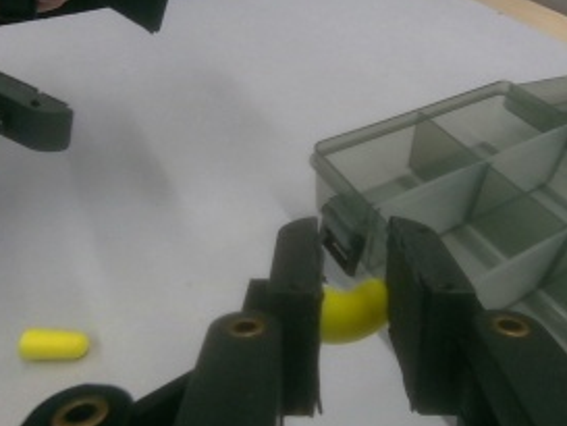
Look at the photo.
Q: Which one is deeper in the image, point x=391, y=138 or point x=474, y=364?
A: point x=391, y=138
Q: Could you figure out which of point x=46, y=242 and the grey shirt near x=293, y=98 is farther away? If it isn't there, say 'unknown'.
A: unknown
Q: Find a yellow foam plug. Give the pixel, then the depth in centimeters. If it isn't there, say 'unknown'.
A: x=352, y=310, 8.9 centimeters
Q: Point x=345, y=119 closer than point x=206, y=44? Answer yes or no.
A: Yes
